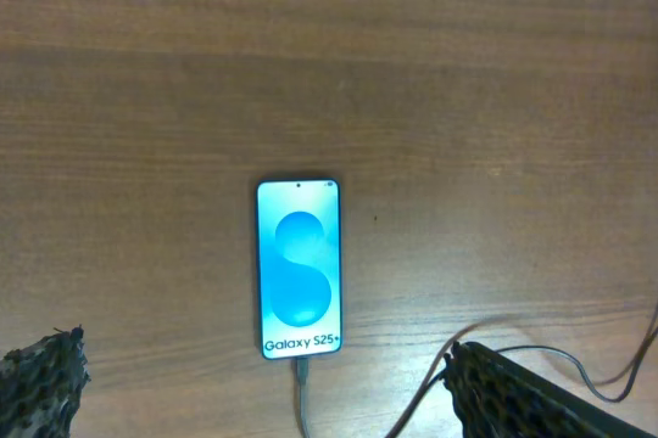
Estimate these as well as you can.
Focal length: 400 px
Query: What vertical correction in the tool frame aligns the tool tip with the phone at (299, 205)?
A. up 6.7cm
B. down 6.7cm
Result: B
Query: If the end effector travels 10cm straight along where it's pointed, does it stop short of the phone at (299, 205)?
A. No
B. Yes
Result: B
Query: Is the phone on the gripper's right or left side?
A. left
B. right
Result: B
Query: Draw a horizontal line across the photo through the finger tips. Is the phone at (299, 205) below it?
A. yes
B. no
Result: B
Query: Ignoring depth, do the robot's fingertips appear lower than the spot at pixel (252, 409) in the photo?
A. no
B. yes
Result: A
